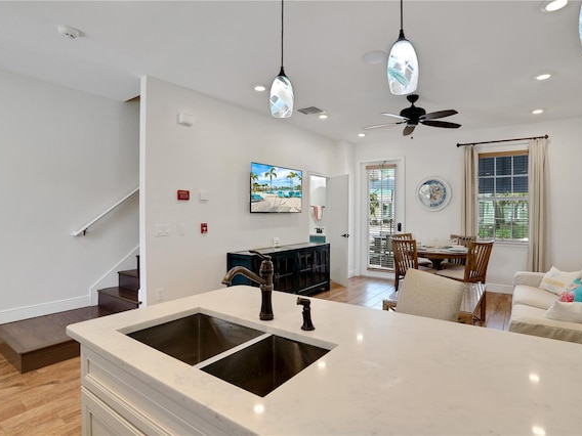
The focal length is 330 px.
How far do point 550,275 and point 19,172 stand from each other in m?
5.93

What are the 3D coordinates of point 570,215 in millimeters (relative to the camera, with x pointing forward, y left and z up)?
(4992, -4255, 38)

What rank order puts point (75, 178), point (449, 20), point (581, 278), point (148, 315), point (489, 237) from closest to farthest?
point (148, 315)
point (449, 20)
point (581, 278)
point (75, 178)
point (489, 237)

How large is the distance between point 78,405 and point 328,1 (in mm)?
3288

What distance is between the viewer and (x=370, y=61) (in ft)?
10.5

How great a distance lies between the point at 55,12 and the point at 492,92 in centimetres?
443

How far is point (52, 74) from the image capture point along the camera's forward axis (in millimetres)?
3574

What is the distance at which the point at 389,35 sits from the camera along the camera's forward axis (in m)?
2.72

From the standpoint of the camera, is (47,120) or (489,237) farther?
(489,237)

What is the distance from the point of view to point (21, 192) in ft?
11.8

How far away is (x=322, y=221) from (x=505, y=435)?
720 cm

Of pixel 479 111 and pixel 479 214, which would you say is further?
pixel 479 214

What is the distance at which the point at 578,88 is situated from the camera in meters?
3.80

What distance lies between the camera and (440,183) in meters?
6.06

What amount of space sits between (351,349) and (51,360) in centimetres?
312

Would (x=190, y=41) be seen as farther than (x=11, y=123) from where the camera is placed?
No

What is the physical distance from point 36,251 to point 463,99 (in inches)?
212

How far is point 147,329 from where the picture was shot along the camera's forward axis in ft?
4.73

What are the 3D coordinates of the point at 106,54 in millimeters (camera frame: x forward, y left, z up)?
(3130, 1703, 1506)

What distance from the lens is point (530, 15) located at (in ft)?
7.97

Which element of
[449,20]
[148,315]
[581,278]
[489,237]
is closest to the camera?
[148,315]

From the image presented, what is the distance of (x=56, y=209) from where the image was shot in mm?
3881

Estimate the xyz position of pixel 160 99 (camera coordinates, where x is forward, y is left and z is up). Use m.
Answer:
(3.70, 1.43, 1.29)
